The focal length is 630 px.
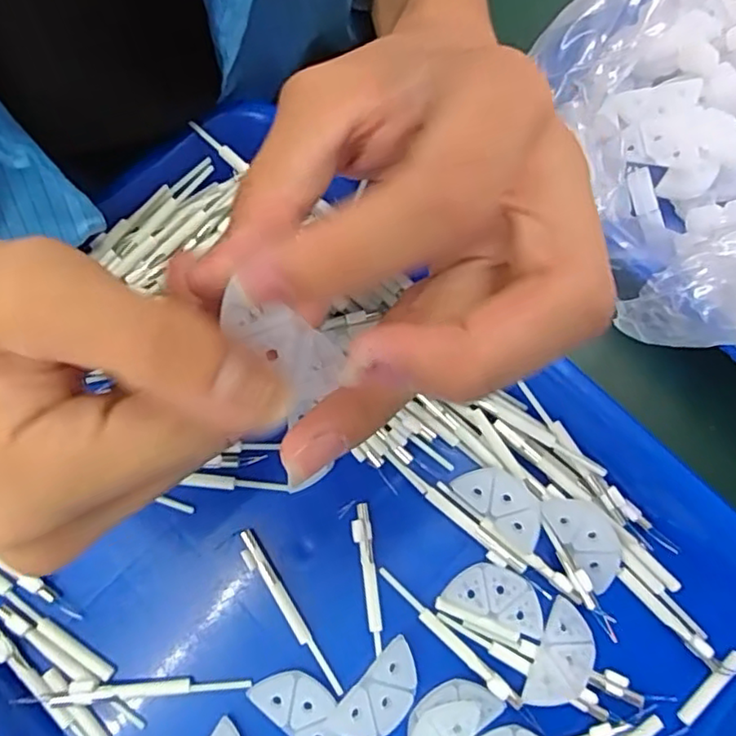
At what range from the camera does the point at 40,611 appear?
0.24m

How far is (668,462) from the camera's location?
9.44 inches

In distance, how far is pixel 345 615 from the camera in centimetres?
24.2

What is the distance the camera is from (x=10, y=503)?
5.16 inches

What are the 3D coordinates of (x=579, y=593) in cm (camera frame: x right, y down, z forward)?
(8.1, 8.6, 23.8)

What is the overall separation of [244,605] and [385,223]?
177 mm

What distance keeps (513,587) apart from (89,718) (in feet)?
0.54

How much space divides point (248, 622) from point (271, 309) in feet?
0.47

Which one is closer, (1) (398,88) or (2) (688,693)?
(1) (398,88)

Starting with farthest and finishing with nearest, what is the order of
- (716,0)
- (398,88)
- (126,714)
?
(716,0) → (126,714) → (398,88)

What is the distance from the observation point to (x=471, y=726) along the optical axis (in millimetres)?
217

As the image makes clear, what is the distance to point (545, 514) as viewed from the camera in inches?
9.64

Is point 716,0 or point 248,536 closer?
point 248,536

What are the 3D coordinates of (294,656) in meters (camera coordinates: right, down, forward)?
(-0.027, 0.109, 0.236)

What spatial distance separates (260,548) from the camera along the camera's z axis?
24.6 centimetres

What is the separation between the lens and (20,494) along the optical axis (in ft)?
0.43

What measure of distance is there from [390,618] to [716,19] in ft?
1.02

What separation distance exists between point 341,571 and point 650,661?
122 millimetres

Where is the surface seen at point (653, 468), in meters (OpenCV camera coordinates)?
(0.112, 0.039, 0.245)

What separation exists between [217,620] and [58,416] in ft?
0.44

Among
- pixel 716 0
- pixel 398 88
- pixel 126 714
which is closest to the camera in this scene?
pixel 398 88

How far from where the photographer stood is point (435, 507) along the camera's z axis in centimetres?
25.4
